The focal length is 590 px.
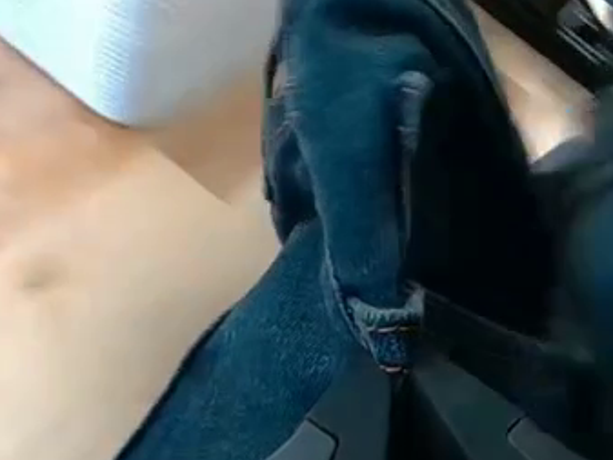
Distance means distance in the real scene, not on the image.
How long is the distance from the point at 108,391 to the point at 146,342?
2.5 cm

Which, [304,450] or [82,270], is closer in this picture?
[304,450]

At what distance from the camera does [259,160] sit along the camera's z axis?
1.048 ft

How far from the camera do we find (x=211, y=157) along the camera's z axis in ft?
1.02

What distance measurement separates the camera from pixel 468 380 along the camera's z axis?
0.275 ft

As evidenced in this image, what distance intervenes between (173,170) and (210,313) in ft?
0.26

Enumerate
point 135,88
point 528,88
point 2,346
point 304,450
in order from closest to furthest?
1. point 304,450
2. point 2,346
3. point 135,88
4. point 528,88

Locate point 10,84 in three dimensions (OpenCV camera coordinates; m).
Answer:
(-0.141, -0.069, 0.293)

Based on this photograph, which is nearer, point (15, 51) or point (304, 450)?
point (304, 450)

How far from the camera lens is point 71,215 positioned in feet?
0.86

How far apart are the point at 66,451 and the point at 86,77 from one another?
16.6cm

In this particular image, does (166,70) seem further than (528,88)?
No

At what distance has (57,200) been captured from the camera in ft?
0.87

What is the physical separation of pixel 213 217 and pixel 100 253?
0.06m

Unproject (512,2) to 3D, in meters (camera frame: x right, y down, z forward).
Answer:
(0.168, -0.185, 0.485)

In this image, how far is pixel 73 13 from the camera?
25.7 cm

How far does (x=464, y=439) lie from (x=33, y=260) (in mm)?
220

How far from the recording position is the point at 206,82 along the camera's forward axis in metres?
0.32

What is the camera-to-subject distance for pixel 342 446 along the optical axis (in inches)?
2.56

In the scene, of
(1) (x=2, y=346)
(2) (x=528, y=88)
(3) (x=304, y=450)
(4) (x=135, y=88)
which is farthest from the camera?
(2) (x=528, y=88)

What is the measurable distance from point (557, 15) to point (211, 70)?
0.32 metres

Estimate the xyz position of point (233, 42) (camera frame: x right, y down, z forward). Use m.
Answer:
(-0.037, -0.095, 0.311)

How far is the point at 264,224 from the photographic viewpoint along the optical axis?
0.29 metres
